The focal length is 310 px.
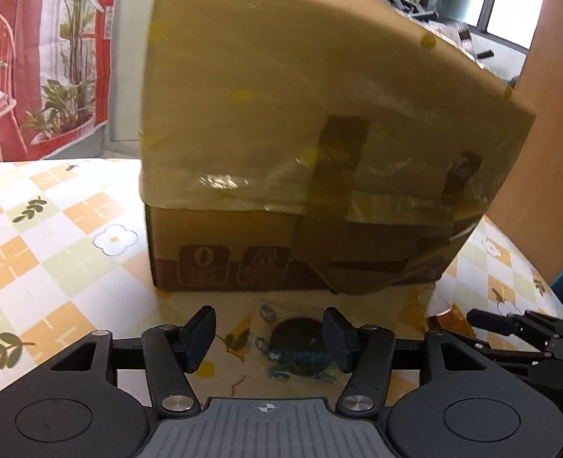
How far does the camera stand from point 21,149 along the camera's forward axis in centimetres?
69.3

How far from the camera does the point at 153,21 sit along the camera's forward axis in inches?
4.13

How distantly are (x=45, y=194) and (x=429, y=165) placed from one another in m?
0.392

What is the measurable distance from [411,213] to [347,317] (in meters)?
0.107

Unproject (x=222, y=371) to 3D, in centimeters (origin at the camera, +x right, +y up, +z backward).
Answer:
(-4.1, -10.0, -19.4)

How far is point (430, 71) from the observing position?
0.142 m

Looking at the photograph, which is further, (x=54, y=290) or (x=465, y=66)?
(x=54, y=290)

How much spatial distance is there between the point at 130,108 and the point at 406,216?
58.56 inches

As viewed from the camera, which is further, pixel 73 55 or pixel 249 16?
pixel 73 55

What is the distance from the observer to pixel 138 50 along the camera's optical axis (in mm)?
1134

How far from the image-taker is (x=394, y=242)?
230 millimetres

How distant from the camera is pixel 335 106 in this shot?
0.151 m

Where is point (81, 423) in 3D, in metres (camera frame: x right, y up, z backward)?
(-0.041, -0.040, -0.043)

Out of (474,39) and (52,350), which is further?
(474,39)

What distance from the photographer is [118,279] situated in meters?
0.228

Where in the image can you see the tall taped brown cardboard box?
(314, 127)

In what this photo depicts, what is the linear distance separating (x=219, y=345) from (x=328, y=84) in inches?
7.32

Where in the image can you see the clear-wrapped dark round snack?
(298, 349)

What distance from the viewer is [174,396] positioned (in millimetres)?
60
